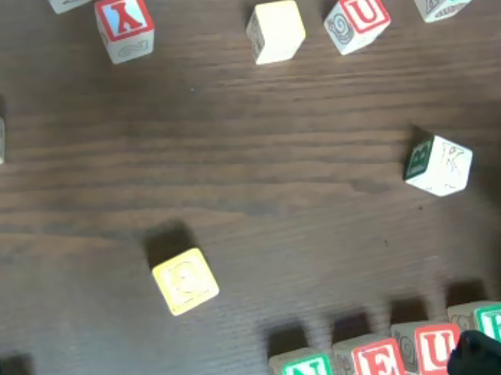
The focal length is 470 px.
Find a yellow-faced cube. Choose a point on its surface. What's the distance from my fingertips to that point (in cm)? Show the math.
Where the fingertips would meet: pixel (215, 358), depth ≈ 9.5 cm
Yellow-faced cube: pixel (186, 283), depth ≈ 27.0 cm
Ahead = object depth − fingertip depth = 27.0 − 9.5 = 17.5 cm
Right of the fingertips ≈ -1.9 cm
Down from the fingertips ≈ 1.9 cm
Straight-line distance = √(ahead² + right² + down²) = √(17.5² + (-1.9)² + 1.9²) = 17.7 cm
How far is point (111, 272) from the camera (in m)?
0.29
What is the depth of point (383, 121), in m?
0.35
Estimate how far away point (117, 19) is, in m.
0.30
